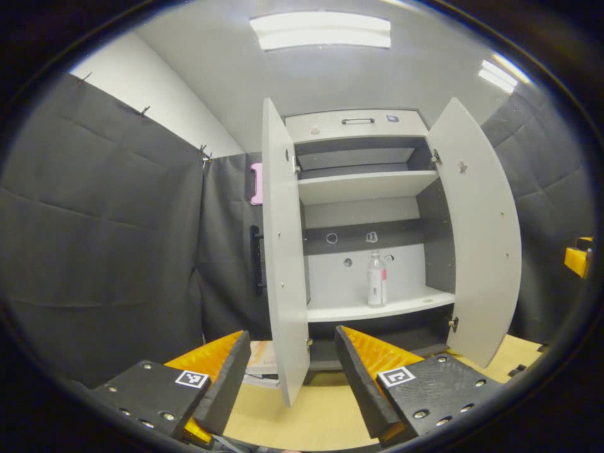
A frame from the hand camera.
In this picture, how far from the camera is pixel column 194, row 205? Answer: Roughly 116.0 centimeters from the viewpoint.
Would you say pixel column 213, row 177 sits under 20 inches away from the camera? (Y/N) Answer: N
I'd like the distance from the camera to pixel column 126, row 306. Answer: It's 55.9 centimeters away.
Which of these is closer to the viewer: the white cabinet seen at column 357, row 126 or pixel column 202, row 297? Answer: The white cabinet seen at column 357, row 126 sits closer.
